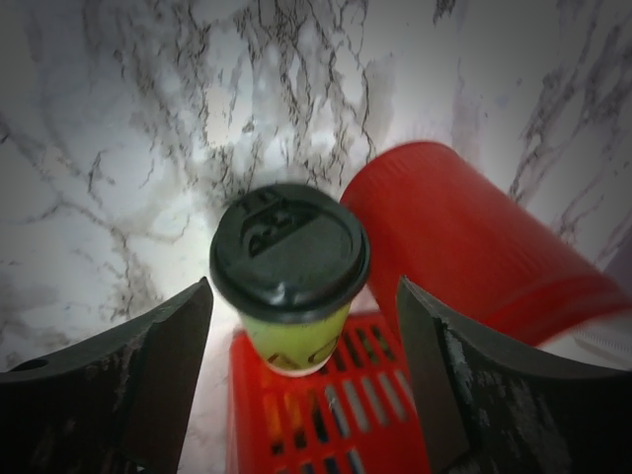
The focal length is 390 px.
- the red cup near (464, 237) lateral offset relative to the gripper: Right: 80 mm.
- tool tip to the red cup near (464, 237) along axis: 45 mm.
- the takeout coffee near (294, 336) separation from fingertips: 74 mm.
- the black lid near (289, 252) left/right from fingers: Left: 9 mm.
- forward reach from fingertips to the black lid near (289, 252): 46 mm.
